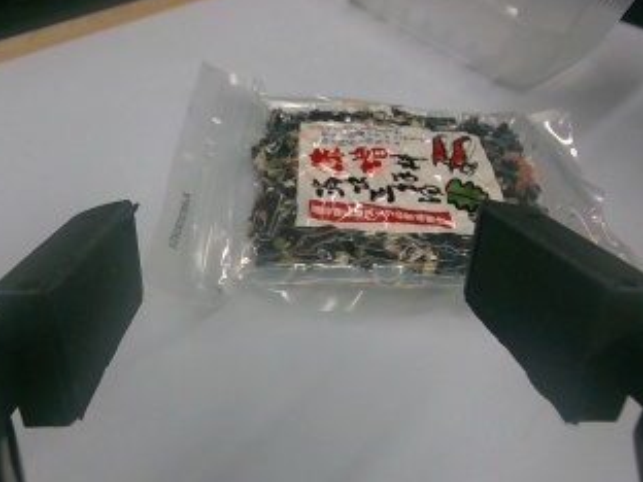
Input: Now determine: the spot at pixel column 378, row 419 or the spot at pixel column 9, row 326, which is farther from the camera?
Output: The spot at pixel column 378, row 419 is the farther one.
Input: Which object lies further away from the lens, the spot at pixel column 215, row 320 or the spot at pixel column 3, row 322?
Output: The farther one is the spot at pixel column 215, row 320.
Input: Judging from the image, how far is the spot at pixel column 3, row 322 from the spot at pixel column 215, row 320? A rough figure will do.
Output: Around 16 cm, point to point.
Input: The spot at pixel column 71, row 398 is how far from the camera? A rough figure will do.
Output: Looks like 7 cm.
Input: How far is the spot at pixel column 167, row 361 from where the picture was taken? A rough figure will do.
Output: It's about 20 cm away.
